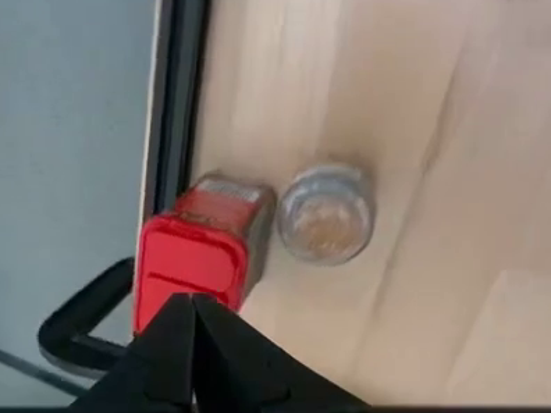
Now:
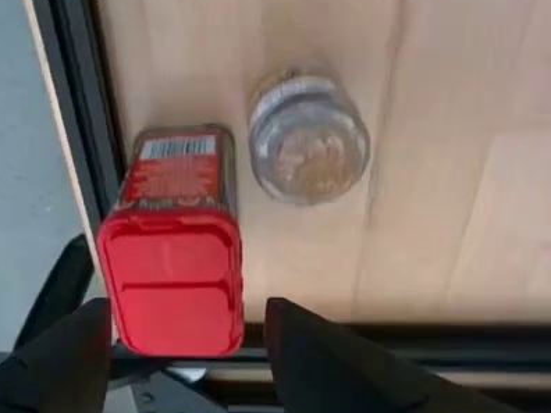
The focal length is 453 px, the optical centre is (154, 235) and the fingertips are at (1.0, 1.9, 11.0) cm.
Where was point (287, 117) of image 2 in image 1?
[315, 186]
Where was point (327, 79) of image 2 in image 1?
[358, 170]
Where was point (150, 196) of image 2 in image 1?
[191, 213]
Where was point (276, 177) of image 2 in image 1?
[291, 227]
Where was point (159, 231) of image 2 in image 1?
[188, 237]
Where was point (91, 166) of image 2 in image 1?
[158, 180]
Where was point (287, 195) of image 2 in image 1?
[297, 246]
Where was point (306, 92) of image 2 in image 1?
[337, 173]
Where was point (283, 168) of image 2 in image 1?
[298, 222]
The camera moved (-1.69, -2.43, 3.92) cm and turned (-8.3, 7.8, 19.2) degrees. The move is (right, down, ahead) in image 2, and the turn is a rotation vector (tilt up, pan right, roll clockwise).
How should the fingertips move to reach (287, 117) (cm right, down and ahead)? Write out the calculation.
In image 1: (315, 186)
Lens distortion: small
With the camera's turn undone = (315, 186) rotated by (8.3, -7.8, -19.2) degrees = (218, 82)
Disparity in x = 218 - 287 = -69 px
Pixels from centre = 218 - 154 = 64 px
Depth = (focal length · move right - pixels from centre · move ahead) / disparity = (453 · (-1.69) - 64 · 3.92) / (-69) = (-765.57 - 250.88) / (-69) = -1016.45 / (-69) = 14.7 cm
Right of the camera = (x - centre x) · depth / focal length = (287 - 154) · 14.7 / 453 = 4.3 cm
Down from the camera = (y - centre y) · depth / focal length = (117 - 235) · 14.7 / 453 = -3.8 cm
Offset = (right, down, depth) - fingertips = (4.3, -3.8, 14.7) - (1.0, 1.9, 11.0) = (3.3, -5.7, 3.7) cm
Between the fingers? no
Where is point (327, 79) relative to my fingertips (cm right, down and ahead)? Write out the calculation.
In image 1: (358, 170)
Lens distortion: small
With the camera's turn undone = (358, 170) rotated by (8.3, -7.8, -19.2) degrees = (253, 53)
Disparity in x = 253 - 327 = -74 px
Pixels from centre = 253 - 154 = 99 px
Depth = (focal length · move right - pixels from centre · move ahead) / disparity = (453 · (-1.69) - 99 · 3.92) / (-74) = (-765.57 - 388.08) / (-74) = -1153.65 / (-74) = 15.6 cm
Right of the camera = (x - centre x) · depth / focal length = (327 - 154) · 15.6 / 453 = 6.0 cm
Down from the camera = (y - centre y) · depth / focal length = (79 - 235) · 15.6 / 453 = -5.4 cm
Offset = (right, down, depth) - fingertips = (6.0, -5.4, 15.6) - (1.0, 1.9, 11.0) = (5.0, -7.3, 4.6) cm
Between the fingers? no
